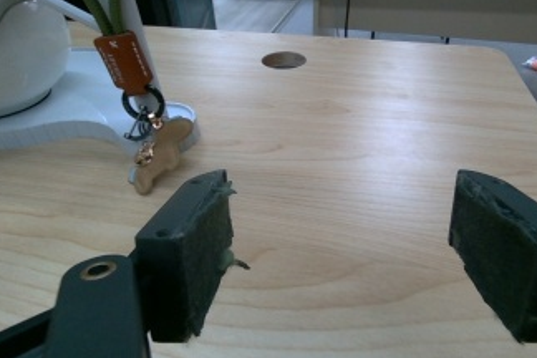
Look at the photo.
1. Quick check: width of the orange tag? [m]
0.022 m
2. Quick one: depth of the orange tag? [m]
0.209 m
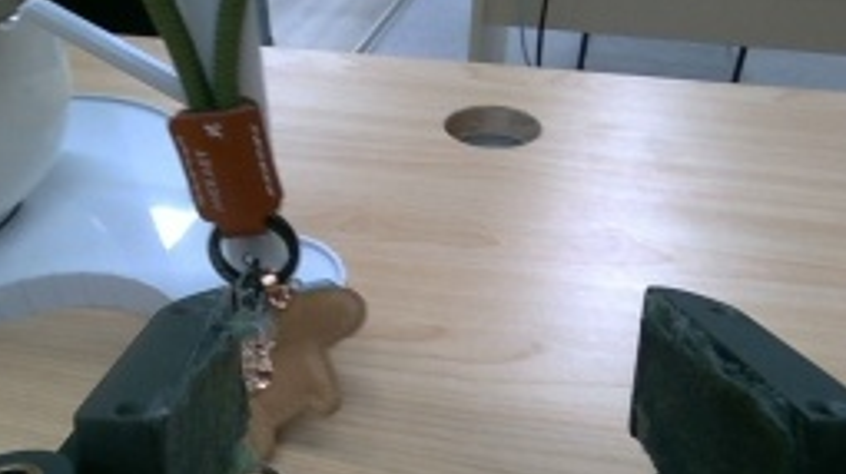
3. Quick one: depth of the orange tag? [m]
0.184 m
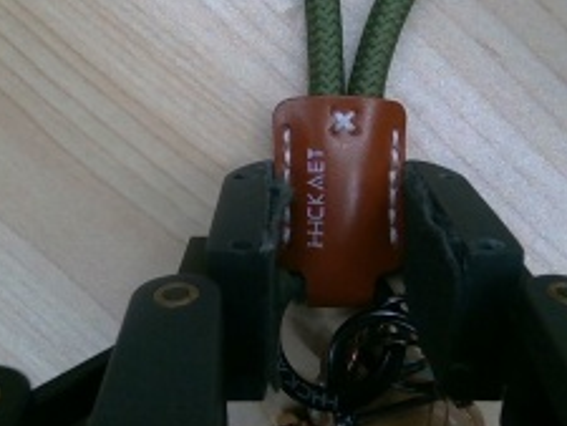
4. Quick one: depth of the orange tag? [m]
0.085 m
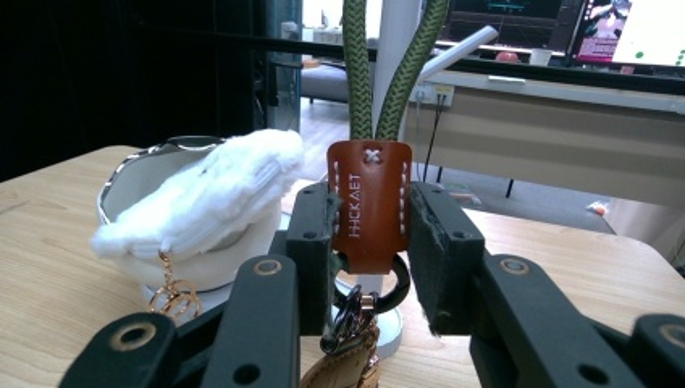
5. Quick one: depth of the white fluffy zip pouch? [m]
0.202 m
